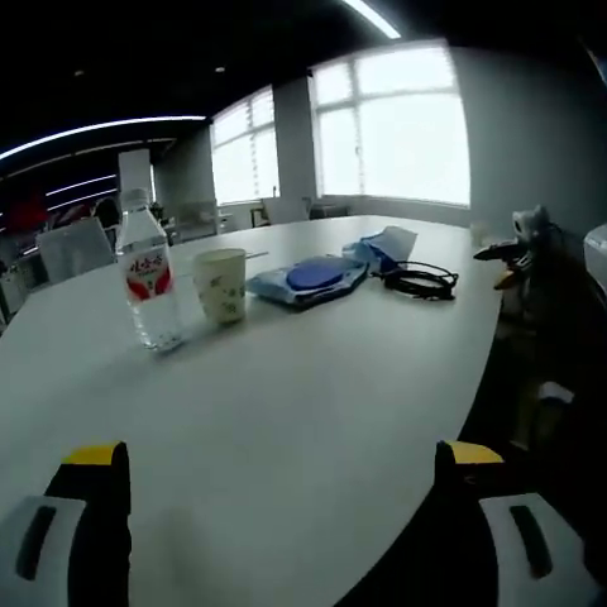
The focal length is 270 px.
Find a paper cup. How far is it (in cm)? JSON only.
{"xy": [221, 286], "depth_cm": 30.2}
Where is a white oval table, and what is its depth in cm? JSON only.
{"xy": [268, 405], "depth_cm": 19.9}
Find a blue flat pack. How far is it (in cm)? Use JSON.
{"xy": [306, 277], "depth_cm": 42.9}
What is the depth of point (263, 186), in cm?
373.8
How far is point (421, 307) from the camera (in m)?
0.341
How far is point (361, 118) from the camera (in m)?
2.197
